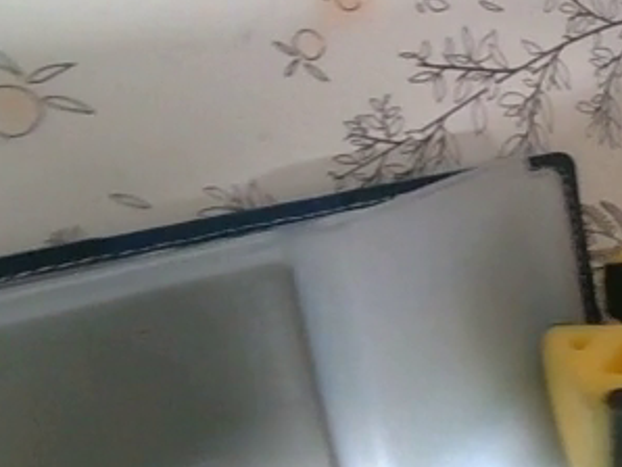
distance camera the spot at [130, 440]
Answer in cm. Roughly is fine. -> 13 cm
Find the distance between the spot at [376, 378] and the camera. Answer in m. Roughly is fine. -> 0.15 m
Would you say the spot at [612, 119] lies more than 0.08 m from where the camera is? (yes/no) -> yes
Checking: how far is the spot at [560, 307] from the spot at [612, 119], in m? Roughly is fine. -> 0.05 m
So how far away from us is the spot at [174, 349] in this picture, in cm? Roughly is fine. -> 14 cm
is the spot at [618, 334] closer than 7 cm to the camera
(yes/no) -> no
